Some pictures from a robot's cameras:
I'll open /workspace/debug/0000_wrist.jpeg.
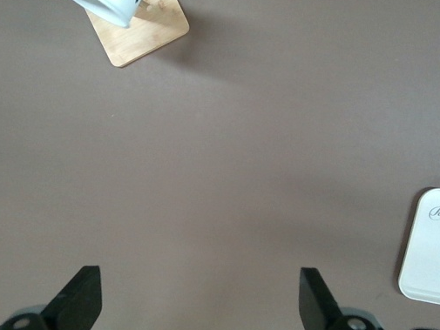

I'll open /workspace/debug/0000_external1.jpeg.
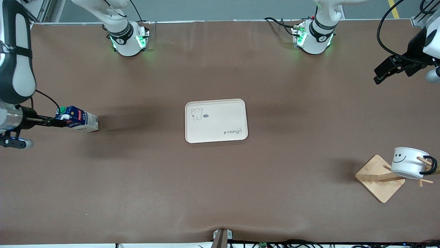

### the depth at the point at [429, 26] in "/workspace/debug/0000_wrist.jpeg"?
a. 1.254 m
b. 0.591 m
b. 0.591 m

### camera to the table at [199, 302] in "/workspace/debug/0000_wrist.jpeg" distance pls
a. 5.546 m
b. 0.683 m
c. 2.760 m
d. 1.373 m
b. 0.683 m

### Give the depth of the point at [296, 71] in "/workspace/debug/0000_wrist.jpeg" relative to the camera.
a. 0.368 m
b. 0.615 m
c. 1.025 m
b. 0.615 m

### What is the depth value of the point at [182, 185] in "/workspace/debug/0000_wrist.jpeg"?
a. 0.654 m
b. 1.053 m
a. 0.654 m

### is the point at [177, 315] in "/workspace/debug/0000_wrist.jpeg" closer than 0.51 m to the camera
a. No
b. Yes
a. No

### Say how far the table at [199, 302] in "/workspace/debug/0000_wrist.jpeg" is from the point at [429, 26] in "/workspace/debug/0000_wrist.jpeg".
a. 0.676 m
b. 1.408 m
a. 0.676 m

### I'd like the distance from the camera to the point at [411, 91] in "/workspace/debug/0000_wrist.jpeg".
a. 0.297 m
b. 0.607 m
b. 0.607 m

